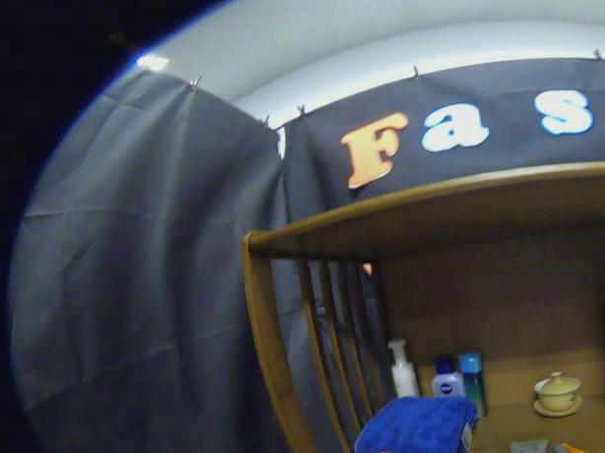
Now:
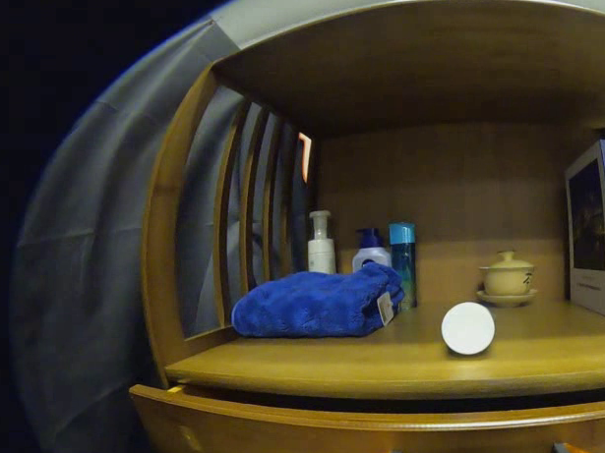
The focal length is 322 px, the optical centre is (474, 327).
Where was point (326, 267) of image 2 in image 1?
[411, 390]
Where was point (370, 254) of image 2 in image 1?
[446, 379]
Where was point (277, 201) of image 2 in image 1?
[360, 336]
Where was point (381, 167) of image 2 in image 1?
[441, 291]
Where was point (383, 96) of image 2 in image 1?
[430, 237]
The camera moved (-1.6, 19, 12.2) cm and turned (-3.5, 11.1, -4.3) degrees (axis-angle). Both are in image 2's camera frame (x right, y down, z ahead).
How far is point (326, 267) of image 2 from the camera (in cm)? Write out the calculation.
Match in image 1: (411, 390)
Lens distortion: too large to triangulate
Depth ≈ 47.2 cm
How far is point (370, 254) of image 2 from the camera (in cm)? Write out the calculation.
Match in image 1: (446, 379)
Lens distortion: too large to triangulate
Depth ≈ 46.6 cm
